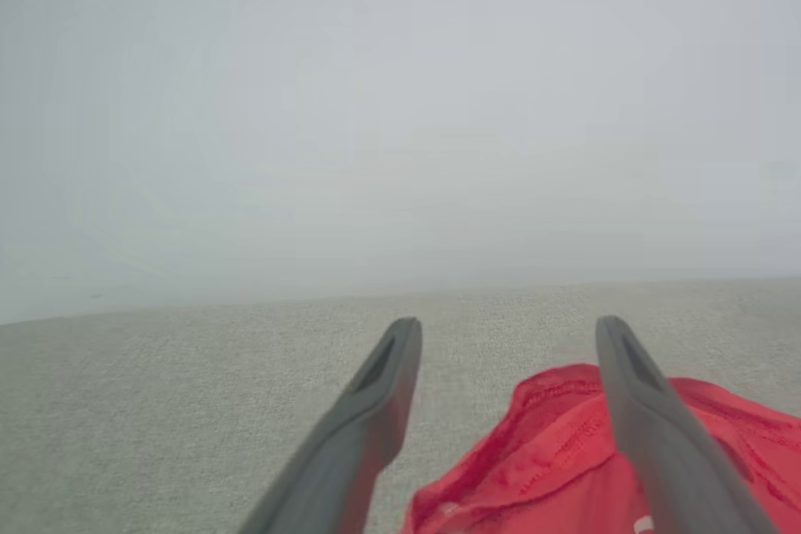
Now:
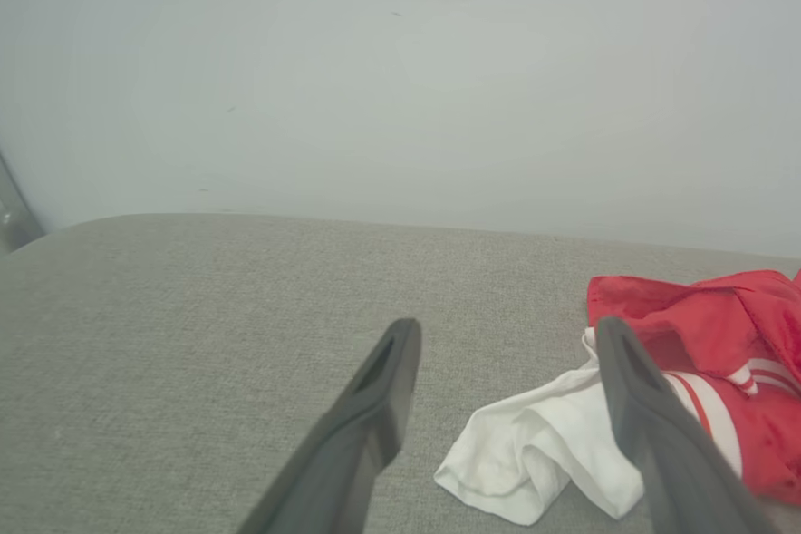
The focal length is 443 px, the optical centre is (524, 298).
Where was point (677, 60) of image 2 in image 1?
[571, 89]
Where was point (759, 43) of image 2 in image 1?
[652, 65]
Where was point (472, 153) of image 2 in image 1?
[367, 206]
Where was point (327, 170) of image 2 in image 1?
[201, 242]
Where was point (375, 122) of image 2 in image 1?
[249, 184]
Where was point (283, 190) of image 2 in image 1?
[152, 270]
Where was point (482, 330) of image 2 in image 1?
hidden
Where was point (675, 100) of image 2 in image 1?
[576, 129]
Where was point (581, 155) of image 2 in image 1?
[486, 195]
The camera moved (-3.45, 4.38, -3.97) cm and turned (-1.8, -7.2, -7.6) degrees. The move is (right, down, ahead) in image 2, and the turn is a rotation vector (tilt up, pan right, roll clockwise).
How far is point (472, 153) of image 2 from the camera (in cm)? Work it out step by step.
Same point in image 1: (367, 206)
Lens distortion: small
With the camera's turn undone = (367, 206) rotated by (1.8, 7.2, 7.6) degrees = (440, 179)
Parallax in x = 440 - 472 = -32 px
Pixels from centre = 440 - 524 = -84 px
Depth = (focal length * move right - pixels from centre * move ahead) / parallax = (443 * (-3.45) - (-84) * (-3.97)) / (-32) = (-1528.35 - 333.48) / (-32) = -1861.83 / (-32) = 58.2 cm
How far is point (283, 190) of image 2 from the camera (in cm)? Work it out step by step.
Same point in image 1: (152, 270)
Lens distortion: too large to triangulate
Depth by eye ≈ 59.5 cm
